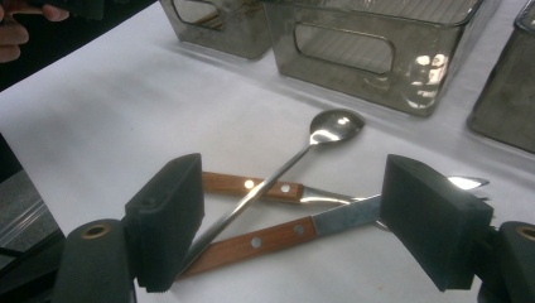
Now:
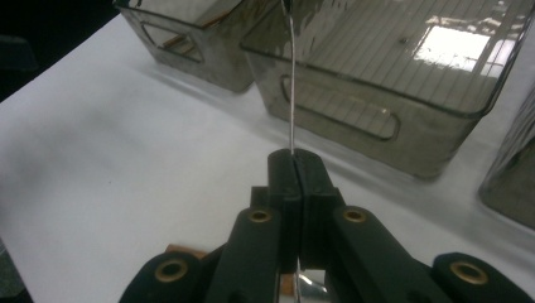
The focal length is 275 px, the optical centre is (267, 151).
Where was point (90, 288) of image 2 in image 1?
[109, 208]
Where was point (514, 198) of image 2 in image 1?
[494, 115]
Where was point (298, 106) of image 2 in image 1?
[307, 56]
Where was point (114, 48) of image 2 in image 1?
[141, 31]
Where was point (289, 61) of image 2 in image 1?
[300, 6]
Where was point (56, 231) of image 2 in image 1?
[79, 166]
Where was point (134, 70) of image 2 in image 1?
[158, 46]
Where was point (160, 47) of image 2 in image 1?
[185, 22]
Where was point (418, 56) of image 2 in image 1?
hidden
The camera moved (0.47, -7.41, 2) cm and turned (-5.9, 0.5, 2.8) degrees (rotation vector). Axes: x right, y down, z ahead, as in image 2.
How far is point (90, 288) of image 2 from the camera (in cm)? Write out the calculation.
In image 1: (109, 208)
Lens distortion: small
Corrected for the turn = (109, 208) rotated by (5.9, -0.5, -2.8) degrees = (111, 187)
Shift in y = 187 − 288 = -101 px
Pixels from centre = 187 − 151 = 36 px
Depth = (focal length × move down − pixels from centre × move ahead) / shift = (275 × (-7.41) − 36 × 2) / (-101) = (-2037.75 − 72) / (-101) = -2109.75 / (-101) = 20.9 cm
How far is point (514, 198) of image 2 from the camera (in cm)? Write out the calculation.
In image 1: (494, 115)
Lens distortion: small
Corrected for the turn = (494, 115) rotated by (5.9, -0.5, -2.8) degrees = (492, 75)
Shift in y = 75 − 198 = -123 px
Pixels from centre = 75 − 151 = -76 px
Depth = (focal length × move down − pixels from centre × move ahead) / shift = (275 × (-7.41) − (-76) × 2) / (-123) = (-2037.75 − (-152)) / (-123) = -1885.75 / (-123) = 15.3 cm
